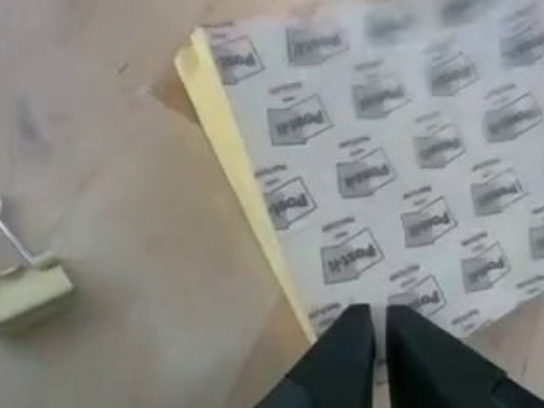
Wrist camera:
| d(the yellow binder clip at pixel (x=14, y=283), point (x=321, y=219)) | 5.3 centimeters |
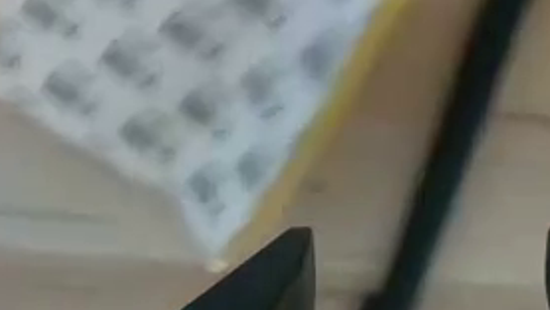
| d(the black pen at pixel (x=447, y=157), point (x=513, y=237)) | 2.7 centimeters |
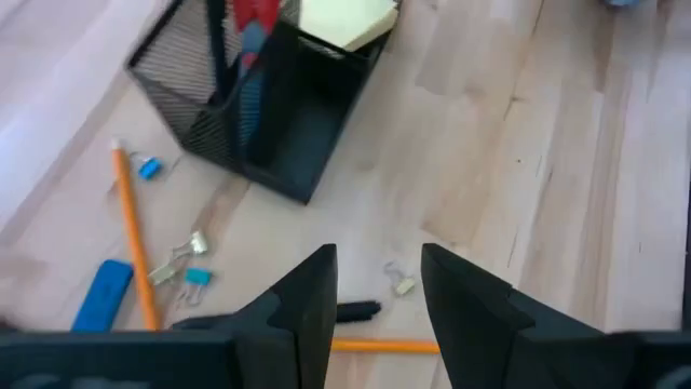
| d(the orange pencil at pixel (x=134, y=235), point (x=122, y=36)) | 16.9 centimeters |
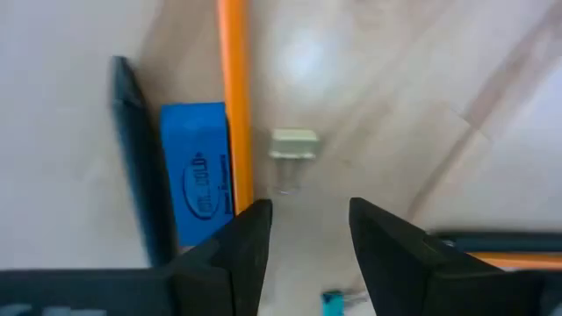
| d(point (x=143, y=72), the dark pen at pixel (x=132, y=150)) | 2.4 centimeters |
